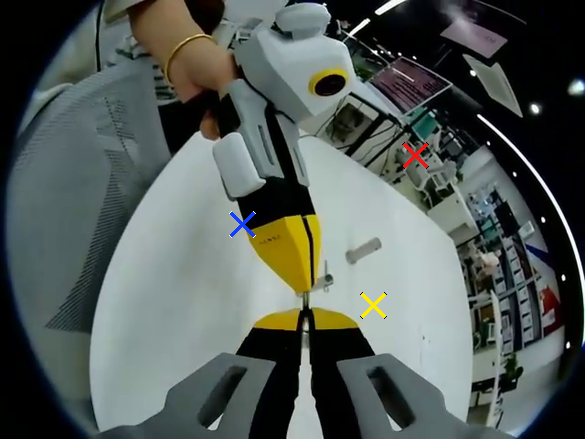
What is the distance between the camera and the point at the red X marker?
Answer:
Around 218.6cm
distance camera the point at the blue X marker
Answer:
Around 25.2cm
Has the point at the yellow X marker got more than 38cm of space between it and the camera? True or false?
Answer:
False
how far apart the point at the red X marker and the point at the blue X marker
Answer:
Around 268.8cm
